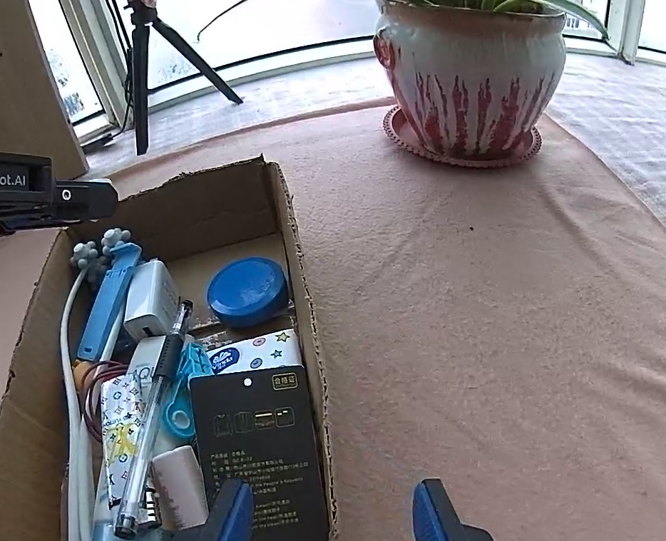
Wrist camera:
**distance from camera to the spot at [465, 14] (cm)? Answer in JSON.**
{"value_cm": 26.6}

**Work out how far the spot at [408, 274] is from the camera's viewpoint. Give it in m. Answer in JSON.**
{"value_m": 0.290}

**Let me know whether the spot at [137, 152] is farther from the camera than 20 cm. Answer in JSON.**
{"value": true}

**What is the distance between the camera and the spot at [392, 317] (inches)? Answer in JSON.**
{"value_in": 10.5}

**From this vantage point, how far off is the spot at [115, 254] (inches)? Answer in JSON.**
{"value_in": 11.0}

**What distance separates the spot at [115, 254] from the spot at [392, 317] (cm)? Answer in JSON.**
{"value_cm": 19.0}

